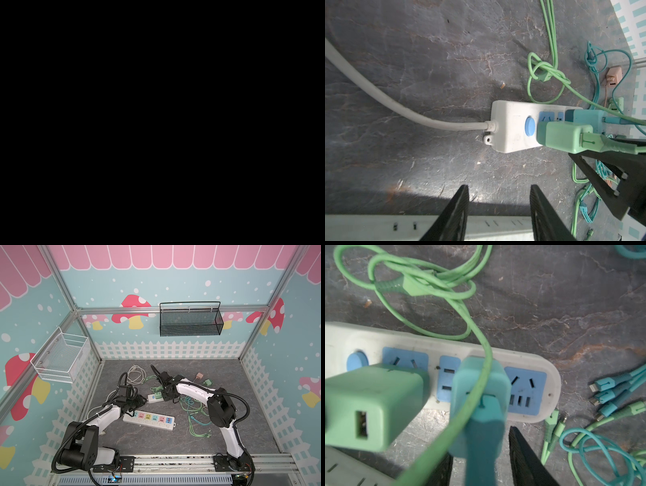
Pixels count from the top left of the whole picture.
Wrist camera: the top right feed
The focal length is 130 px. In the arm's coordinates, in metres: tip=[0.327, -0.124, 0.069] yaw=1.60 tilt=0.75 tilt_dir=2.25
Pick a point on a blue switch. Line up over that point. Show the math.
Blue switch: at (529, 126)
Going straight down, the gripper lands at: (463, 166)
Gap right in the image ≈ 0.065 m
Gap up in the image ≈ 0.037 m
Image right, in the arm's axes = (cos(yaw), sin(yaw)) = (cos(1.60), sin(1.60)) = (-0.029, 1.000)
Image up, in the arm's axes = (-sin(yaw), cos(yaw)) = (-1.000, -0.029)
Move = gap right * image right + gap up * image up = 0.065 * (-0.029, 1.000) + 0.037 * (-1.000, -0.029) = (-0.039, 0.064) m
Goal = tip + move = (0.327, -0.124) + (-0.039, 0.064) = (0.288, -0.060) m
Distance to move = sqrt((-0.039)^2 + 0.064^2) = 0.075 m
Lined up to begin with (within 0.02 m)? 0.075 >= 0.02, so no
